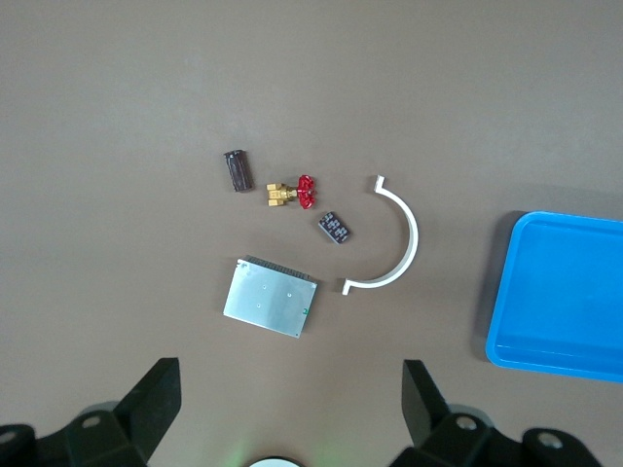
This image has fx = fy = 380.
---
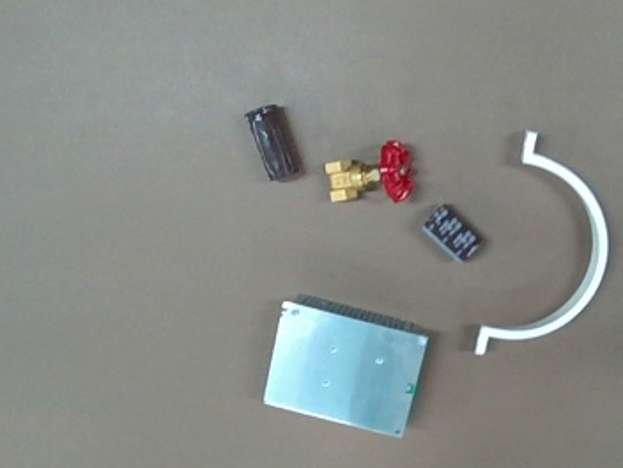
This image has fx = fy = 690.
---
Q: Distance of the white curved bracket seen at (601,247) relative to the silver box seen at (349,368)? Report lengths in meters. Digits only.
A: 0.241
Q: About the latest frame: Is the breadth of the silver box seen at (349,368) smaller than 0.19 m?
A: Yep
